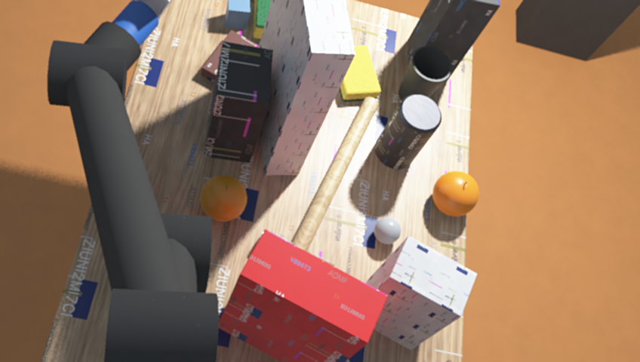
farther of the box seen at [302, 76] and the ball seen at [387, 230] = The ball.
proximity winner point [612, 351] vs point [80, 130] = Point [80, 130].
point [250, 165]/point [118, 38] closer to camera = Point [118, 38].
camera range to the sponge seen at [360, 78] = 1141 millimeters.
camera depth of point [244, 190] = 978 millimeters.
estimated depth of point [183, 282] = 659 millimeters.
